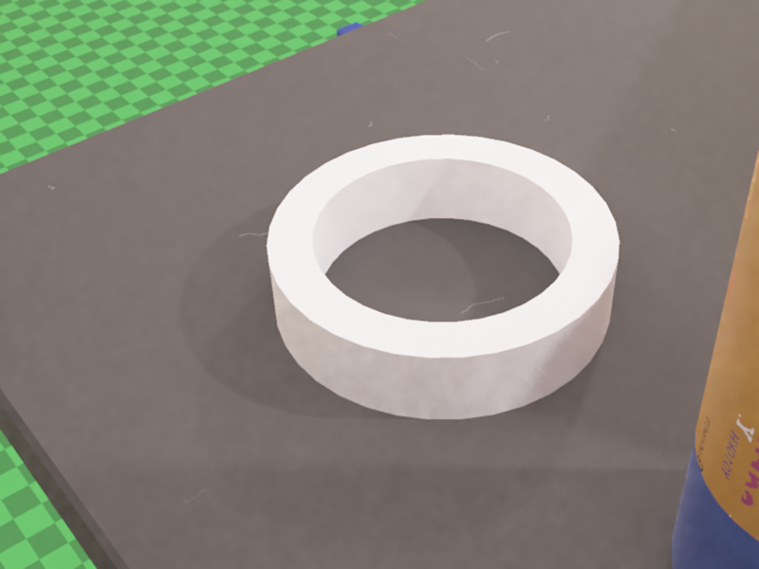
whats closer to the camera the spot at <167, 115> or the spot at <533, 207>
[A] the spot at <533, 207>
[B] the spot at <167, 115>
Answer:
[A]
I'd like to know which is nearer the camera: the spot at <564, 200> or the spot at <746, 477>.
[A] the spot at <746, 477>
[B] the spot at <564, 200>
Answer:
[A]
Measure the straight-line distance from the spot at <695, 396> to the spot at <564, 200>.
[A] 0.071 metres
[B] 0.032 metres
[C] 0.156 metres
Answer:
[A]
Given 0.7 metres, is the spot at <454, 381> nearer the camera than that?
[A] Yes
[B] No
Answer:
[A]
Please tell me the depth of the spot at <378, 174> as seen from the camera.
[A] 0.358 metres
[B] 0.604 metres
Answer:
[A]
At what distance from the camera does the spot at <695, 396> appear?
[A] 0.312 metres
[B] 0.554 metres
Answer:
[A]
